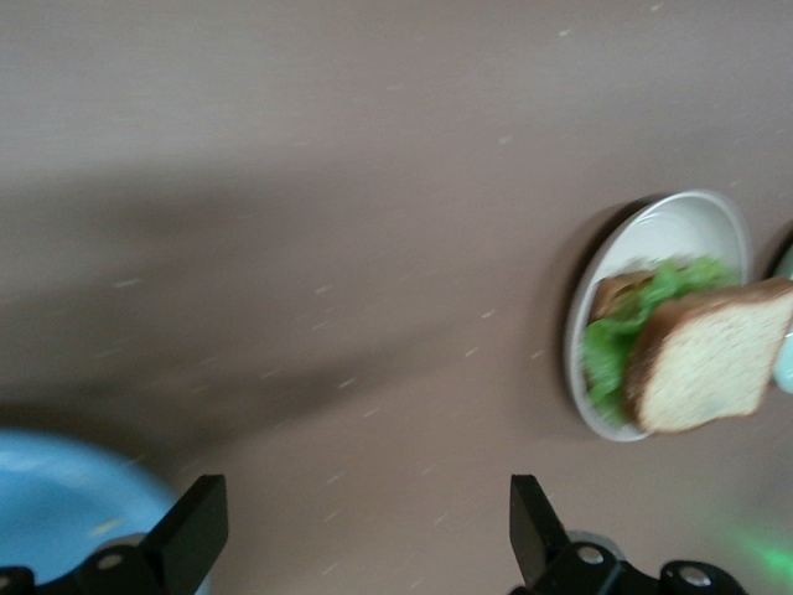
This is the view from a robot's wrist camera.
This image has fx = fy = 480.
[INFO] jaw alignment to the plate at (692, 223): Right 24.0 cm, up 10.6 cm
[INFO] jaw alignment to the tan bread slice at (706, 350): Right 21.9 cm, up 1.6 cm
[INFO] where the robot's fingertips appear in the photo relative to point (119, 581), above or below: Above
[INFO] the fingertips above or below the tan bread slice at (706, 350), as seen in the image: Below
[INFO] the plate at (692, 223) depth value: 37.7 cm
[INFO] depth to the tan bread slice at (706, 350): 32.5 cm
